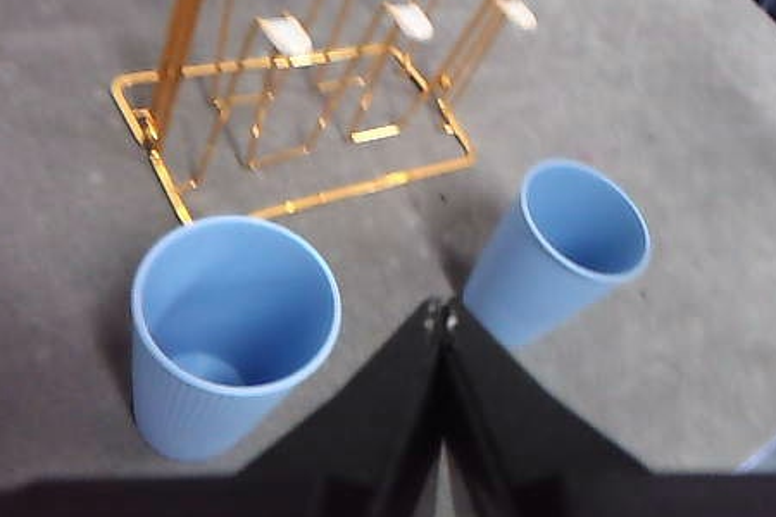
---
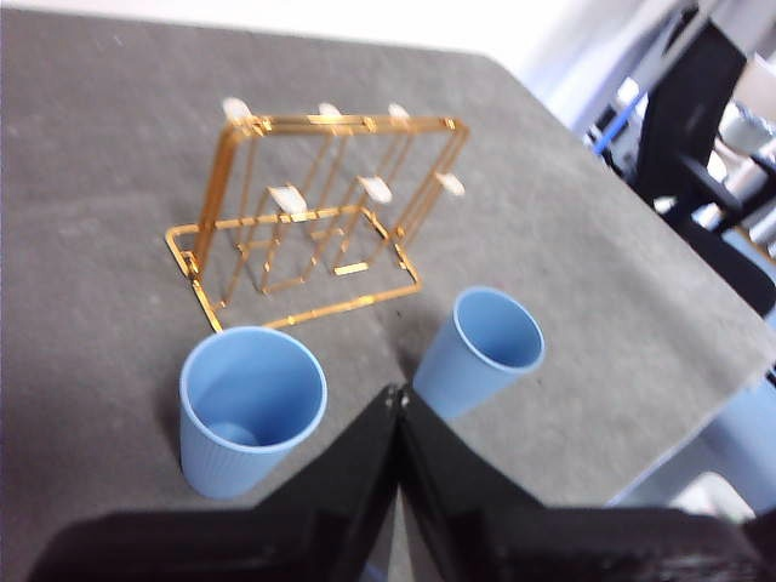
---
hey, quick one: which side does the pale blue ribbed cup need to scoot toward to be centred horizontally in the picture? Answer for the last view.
right

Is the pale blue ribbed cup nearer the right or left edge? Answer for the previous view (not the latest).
left

